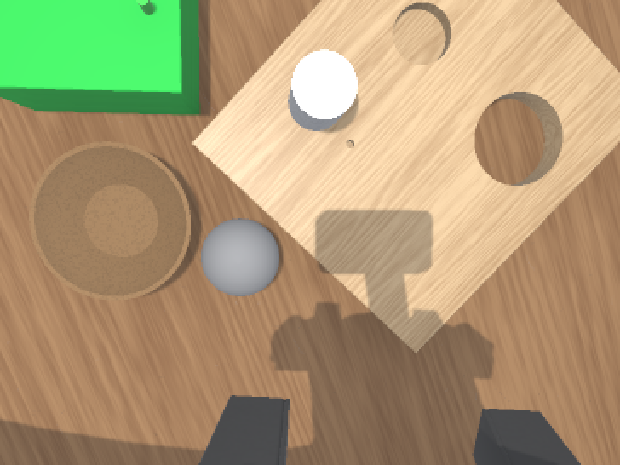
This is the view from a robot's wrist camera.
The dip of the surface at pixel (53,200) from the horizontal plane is 50 degrees.
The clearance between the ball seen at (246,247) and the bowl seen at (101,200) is 8 mm.
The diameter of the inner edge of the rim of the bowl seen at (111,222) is 78 mm.
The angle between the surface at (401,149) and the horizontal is 0 degrees.
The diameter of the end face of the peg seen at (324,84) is 30 mm.
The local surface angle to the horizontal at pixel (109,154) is 50 degrees.
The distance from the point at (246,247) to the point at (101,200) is 91 mm.
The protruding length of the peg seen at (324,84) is 47 mm.
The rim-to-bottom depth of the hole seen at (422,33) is 11 mm.
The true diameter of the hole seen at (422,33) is 32 mm.
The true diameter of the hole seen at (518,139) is 51 mm.
